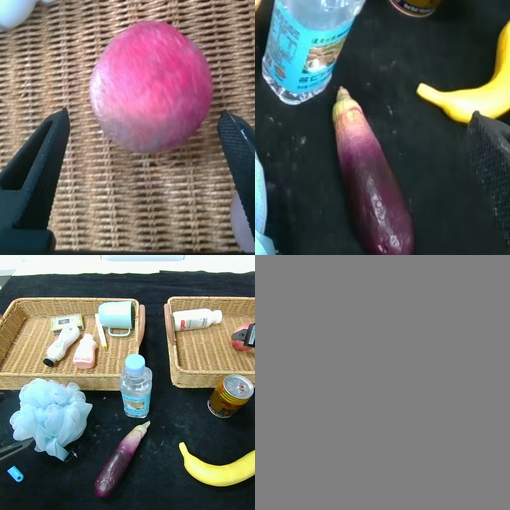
[request] distance from camera to point [274, 150]?
[reply] Approx. 12.6 in.
[request] From this vantage point, how far off is the eggplant at [375, 192]?
[reply] Approx. 11.8 in.
[request] Is point [276, 104] further back in the scene than point [361, 222]? Yes or no?
[reply] Yes.
